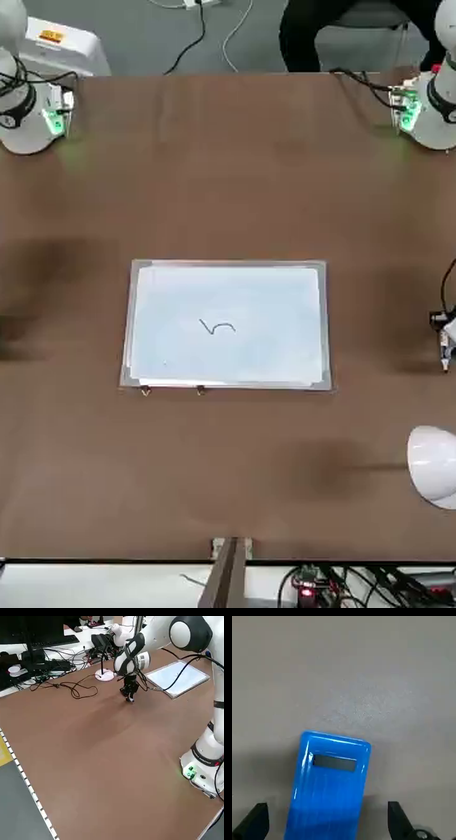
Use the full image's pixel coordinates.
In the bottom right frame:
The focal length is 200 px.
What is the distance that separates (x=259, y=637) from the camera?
177mm

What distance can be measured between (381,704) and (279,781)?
0.365 feet

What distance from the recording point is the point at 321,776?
5.41 inches

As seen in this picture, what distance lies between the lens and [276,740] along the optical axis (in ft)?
0.570

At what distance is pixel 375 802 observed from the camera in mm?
177

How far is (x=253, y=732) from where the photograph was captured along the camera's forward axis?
0.566 feet

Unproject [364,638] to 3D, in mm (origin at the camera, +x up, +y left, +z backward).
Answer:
(80, -18, -183)

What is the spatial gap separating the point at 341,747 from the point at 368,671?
0.080 meters

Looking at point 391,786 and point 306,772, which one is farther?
point 391,786

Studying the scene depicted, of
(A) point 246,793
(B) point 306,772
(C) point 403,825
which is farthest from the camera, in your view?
(A) point 246,793

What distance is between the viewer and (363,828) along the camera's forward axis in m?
0.175

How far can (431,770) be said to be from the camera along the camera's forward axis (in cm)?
18.2

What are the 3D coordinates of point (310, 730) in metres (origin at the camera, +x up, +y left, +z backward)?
(-0.002, 0.029, -0.176)

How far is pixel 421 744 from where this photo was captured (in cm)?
18.2

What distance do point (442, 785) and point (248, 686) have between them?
0.631ft

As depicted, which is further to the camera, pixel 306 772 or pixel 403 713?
pixel 403 713

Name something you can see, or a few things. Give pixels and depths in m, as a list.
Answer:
- bright blue eraser (330,789): 0.138 m

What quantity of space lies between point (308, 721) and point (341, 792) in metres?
0.069
